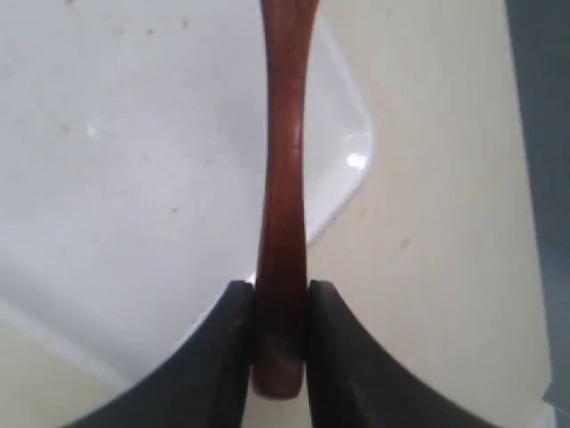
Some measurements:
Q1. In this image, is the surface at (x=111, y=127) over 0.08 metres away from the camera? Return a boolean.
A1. True

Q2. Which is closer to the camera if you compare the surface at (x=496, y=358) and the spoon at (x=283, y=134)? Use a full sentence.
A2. Of the surface at (x=496, y=358) and the spoon at (x=283, y=134), the shallower in depth is the spoon at (x=283, y=134).

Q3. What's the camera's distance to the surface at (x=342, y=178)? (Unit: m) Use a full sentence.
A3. Measured from the camera, the surface at (x=342, y=178) is 0.258 metres away.

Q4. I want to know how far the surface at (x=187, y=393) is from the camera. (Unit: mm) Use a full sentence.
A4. Looking through the camera, the surface at (x=187, y=393) is about 67 millimetres away.

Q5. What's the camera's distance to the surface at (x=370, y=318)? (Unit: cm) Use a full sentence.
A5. Relative to the camera, the surface at (x=370, y=318) sits at a depth of 31.4 centimetres.

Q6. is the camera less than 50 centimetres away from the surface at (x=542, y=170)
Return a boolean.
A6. True

